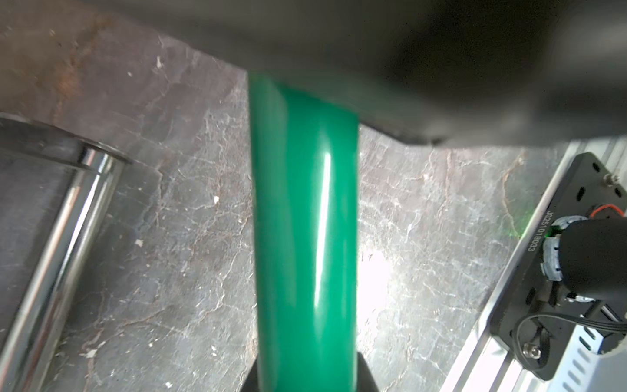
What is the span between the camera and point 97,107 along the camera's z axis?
0.610 ft

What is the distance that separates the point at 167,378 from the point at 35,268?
0.318 ft

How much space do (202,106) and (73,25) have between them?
89 millimetres

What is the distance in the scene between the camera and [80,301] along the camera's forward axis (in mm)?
168

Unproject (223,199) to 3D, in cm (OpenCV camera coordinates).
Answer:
(-6.1, 0.2, 19.9)

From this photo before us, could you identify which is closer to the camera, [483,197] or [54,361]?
[54,361]

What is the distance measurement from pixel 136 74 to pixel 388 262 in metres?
0.217

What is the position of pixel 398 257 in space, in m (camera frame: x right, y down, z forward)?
(0.067, 0.046, 0.228)

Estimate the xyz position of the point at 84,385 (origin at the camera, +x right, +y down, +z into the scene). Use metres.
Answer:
(-0.133, 0.103, 0.162)

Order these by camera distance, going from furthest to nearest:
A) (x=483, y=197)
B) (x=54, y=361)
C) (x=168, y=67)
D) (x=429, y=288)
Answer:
(x=483, y=197)
(x=429, y=288)
(x=168, y=67)
(x=54, y=361)

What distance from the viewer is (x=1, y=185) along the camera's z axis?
166mm

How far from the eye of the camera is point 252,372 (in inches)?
3.12

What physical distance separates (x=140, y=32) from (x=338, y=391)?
0.234m

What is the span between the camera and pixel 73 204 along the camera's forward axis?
0.172 metres

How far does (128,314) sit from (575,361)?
368 millimetres

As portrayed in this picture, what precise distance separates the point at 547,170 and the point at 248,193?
11.10 inches

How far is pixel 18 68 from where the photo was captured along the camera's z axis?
177 millimetres

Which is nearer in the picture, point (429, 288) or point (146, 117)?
point (146, 117)

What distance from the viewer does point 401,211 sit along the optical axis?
0.770 ft

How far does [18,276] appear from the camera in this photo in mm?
162

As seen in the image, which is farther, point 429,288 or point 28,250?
point 429,288

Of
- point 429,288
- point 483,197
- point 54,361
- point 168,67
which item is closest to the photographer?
point 54,361

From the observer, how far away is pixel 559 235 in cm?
25.5
